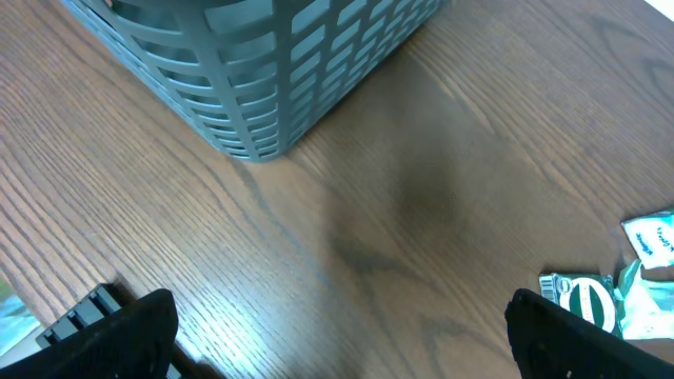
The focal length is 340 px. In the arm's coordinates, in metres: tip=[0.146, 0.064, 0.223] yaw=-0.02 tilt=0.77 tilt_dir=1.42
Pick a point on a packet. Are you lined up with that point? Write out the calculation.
Packet: pixel (649, 230)
Spot straight below the gripper: (304, 302)
Error right in the picture ≈ 0.358 m
Error up in the picture ≈ 0.075 m
Picture right, in the arm's axes = (cos(yaw), sin(yaw)) = (cos(-0.02), sin(-0.02)) = (1.000, -0.020)
Picture up, in the arm's axes = (-sin(yaw), cos(yaw)) = (0.020, 1.000)
Move = error right × picture right + error up × picture up = 0.358 × (1.000, -0.020) + 0.075 × (0.020, 1.000) = (0.359, 0.068) m
Target = tip + move = (0.146, 0.064) + (0.359, 0.068) = (0.505, 0.132) m
Length of the move = √(0.359² + 0.068²) = 0.365 m
Lined up (within 0.02 m)? 0.365 ≥ 0.02, so no
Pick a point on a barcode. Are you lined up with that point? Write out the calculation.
Barcode: pixel (546, 282)
Spot straight below the gripper: (304, 302)
Error right in the picture ≈ 0.239 m
Error up in the picture ≈ 0.020 m
Picture right, in the arm's axes = (cos(yaw), sin(yaw)) = (cos(-0.02), sin(-0.02)) = (1.000, -0.020)
Picture up, in the arm's axes = (-sin(yaw), cos(yaw)) = (0.020, 1.000)
Move = error right × picture right + error up × picture up = 0.239 × (1.000, -0.020) + 0.020 × (0.020, 1.000) = (0.239, 0.015) m
Target = tip + move = (0.146, 0.064) + (0.239, 0.015) = (0.385, 0.079) m
Length of the move = √(0.239² + 0.015²) = 0.239 m
Lined up (within 0.02 m)? 0.239 ≥ 0.02, so no
